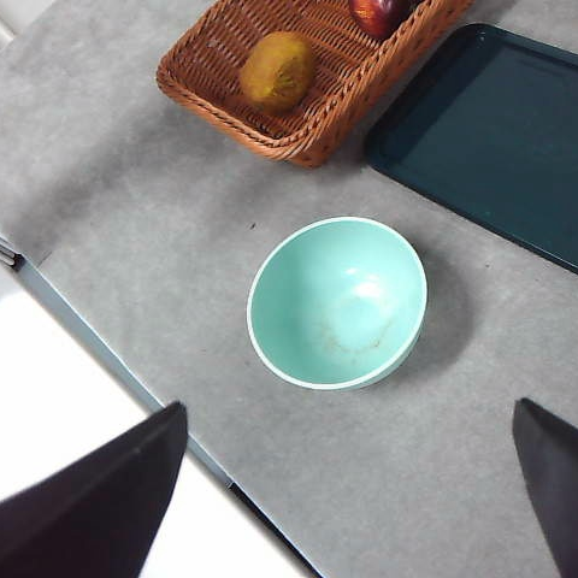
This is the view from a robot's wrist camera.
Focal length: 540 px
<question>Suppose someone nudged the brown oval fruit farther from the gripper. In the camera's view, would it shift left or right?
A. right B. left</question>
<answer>B. left</answer>
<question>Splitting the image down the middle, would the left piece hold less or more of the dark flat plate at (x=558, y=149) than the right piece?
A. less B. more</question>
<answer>A. less</answer>
